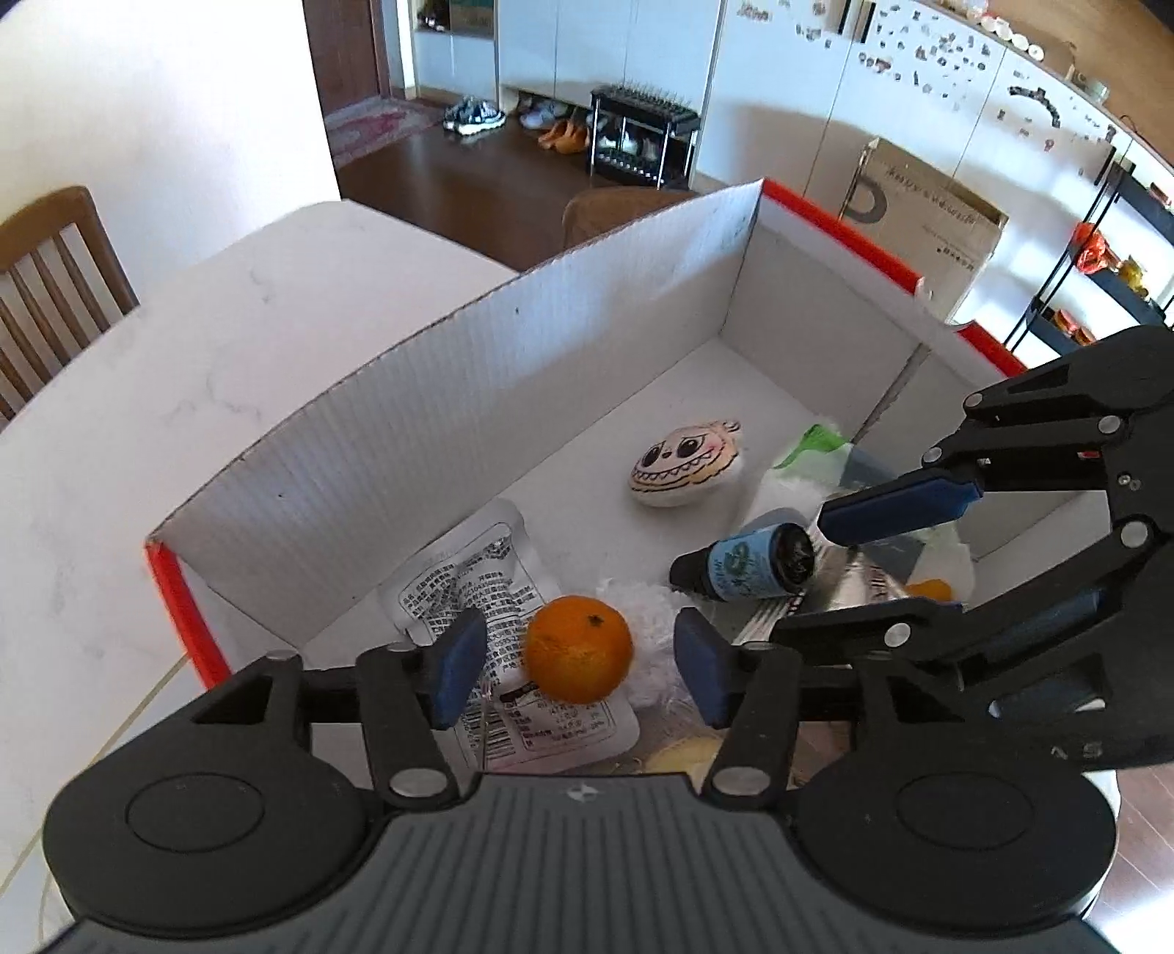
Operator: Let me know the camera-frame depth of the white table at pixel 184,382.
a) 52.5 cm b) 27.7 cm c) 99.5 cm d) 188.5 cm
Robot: b) 27.7 cm
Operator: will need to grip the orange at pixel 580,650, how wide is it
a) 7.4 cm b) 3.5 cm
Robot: b) 3.5 cm
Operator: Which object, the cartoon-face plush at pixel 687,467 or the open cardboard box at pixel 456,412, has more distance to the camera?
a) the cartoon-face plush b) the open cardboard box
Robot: a) the cartoon-face plush
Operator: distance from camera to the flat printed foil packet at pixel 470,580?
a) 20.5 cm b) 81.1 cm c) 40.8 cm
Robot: a) 20.5 cm
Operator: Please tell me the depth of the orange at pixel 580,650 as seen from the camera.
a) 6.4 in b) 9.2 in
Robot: a) 6.4 in
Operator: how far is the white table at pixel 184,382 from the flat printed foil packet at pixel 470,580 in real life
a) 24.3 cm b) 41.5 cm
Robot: a) 24.3 cm
